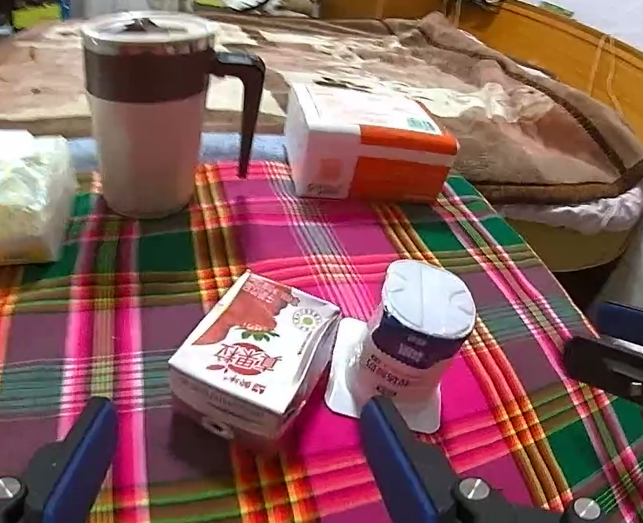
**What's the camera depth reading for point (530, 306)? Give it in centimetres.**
28.3 cm or so.

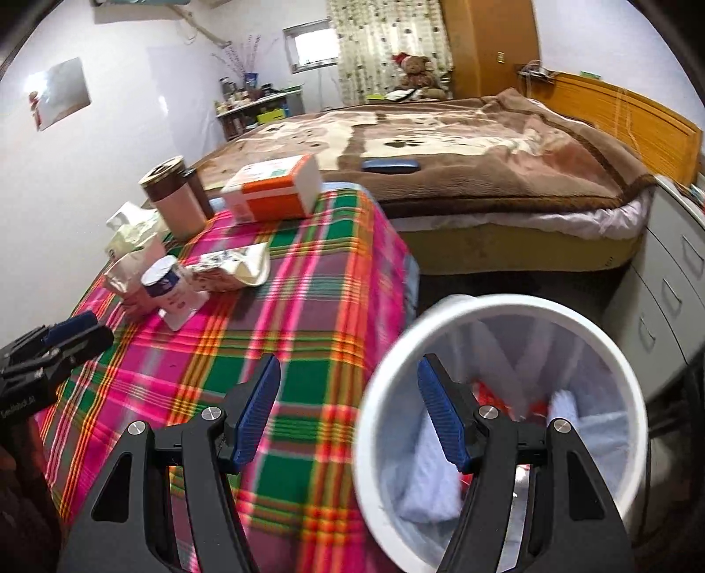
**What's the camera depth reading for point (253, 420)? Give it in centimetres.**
8.0 cm or so.

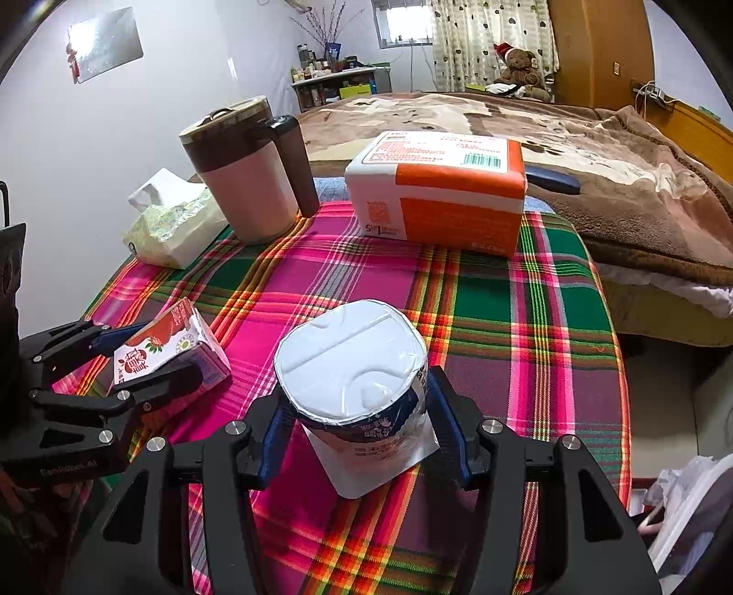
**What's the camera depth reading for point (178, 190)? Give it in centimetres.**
27.6 cm or so.

